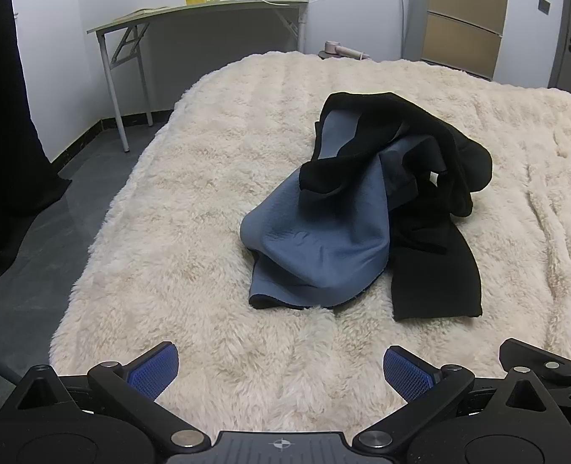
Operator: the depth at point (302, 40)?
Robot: 1189 mm
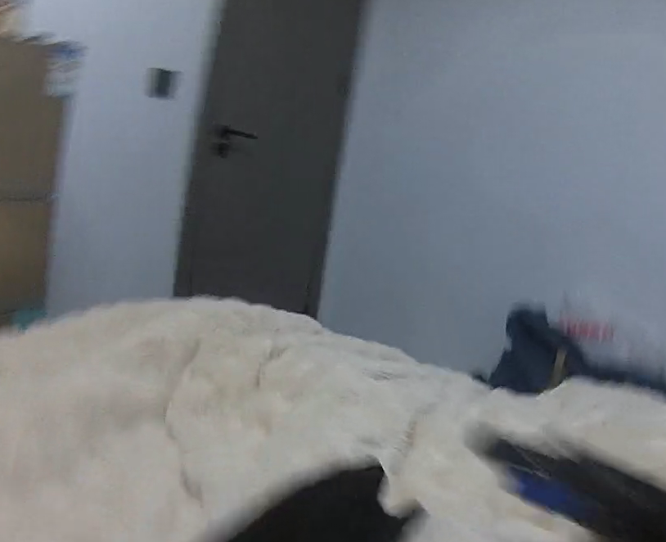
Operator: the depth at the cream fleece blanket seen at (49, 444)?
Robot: 532 mm
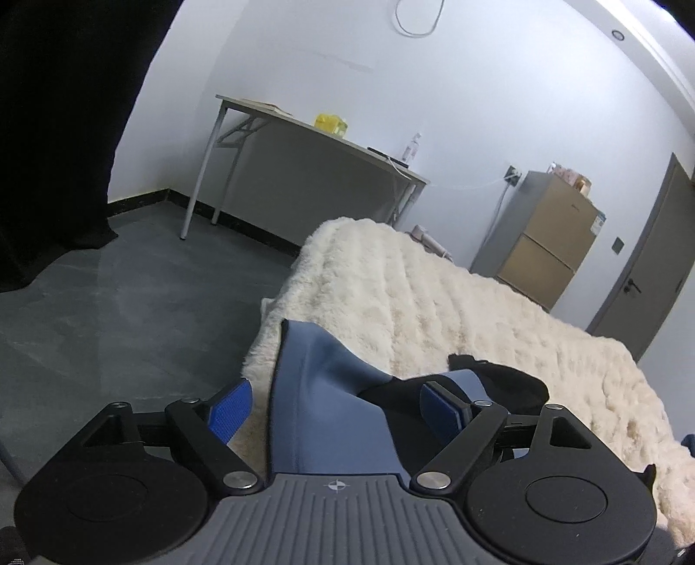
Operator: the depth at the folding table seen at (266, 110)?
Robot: 1189 mm
